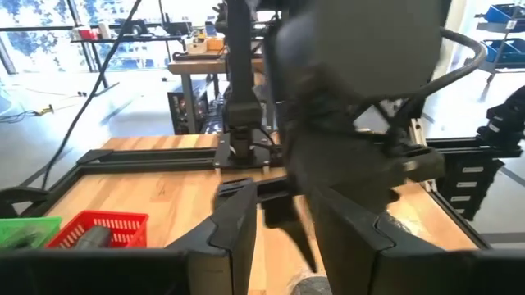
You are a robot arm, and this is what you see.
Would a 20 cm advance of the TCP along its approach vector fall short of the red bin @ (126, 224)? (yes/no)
yes
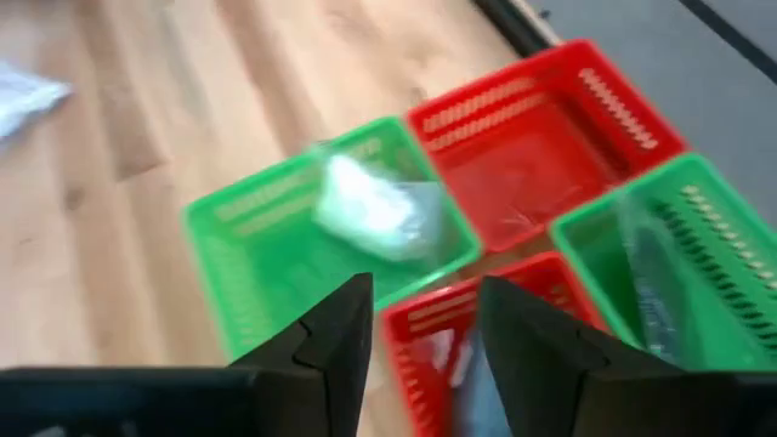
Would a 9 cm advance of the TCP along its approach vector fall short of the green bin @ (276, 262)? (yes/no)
yes
